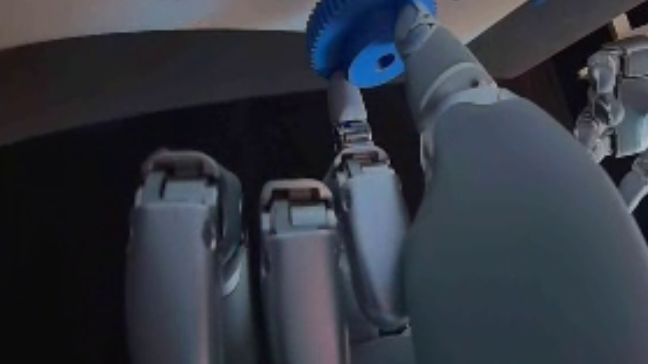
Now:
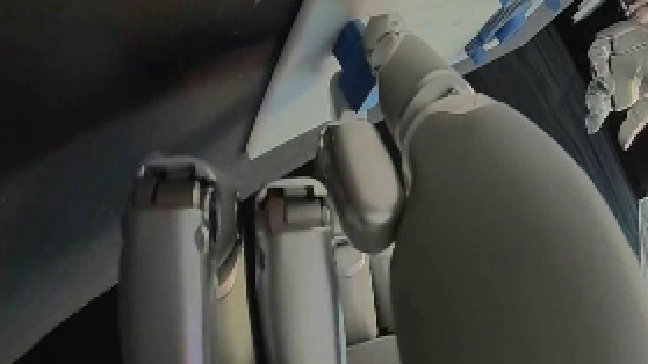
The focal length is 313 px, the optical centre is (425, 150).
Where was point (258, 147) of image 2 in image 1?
[11, 28]
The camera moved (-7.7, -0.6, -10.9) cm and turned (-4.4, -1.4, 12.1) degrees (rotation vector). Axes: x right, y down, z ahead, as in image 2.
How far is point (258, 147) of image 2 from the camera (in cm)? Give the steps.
In image 1: (11, 28)
Lens distortion: too large to triangulate
Estimated depth ~ 16.5 cm
